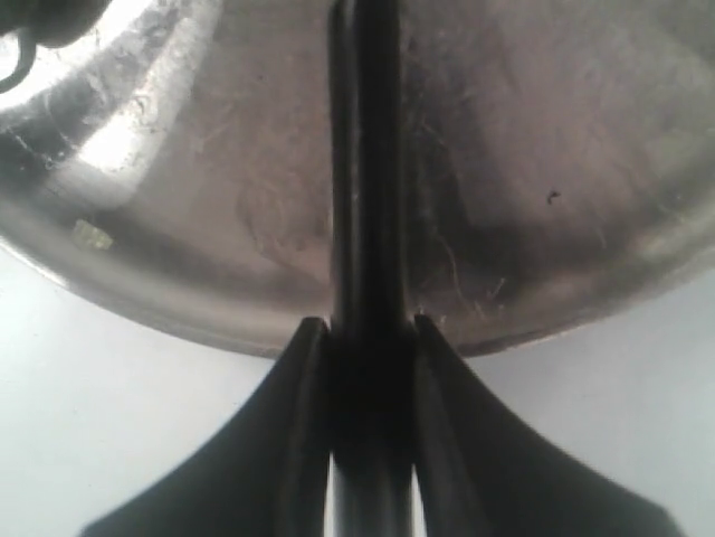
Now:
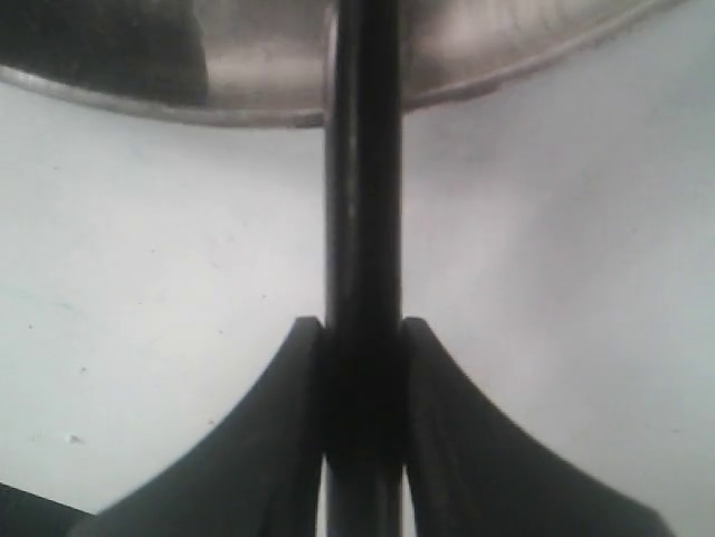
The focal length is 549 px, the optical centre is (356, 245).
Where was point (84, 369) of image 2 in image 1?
out of view
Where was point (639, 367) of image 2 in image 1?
out of view
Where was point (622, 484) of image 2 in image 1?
out of view
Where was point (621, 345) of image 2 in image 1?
out of view
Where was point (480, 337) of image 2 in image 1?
out of view
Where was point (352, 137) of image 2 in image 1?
moved
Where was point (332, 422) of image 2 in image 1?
moved
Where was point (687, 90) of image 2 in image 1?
out of view
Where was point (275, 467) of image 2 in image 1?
on the gripper
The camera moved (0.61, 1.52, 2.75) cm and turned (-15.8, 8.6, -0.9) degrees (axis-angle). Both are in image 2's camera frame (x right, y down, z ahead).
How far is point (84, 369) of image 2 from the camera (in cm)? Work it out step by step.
Same point in image 1: out of view, so can't triangulate
Depth by eye ≈ 16.5 cm
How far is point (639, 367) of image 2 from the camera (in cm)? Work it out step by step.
Same point in image 1: out of view, so can't triangulate
Depth by eye ≈ 16.7 cm
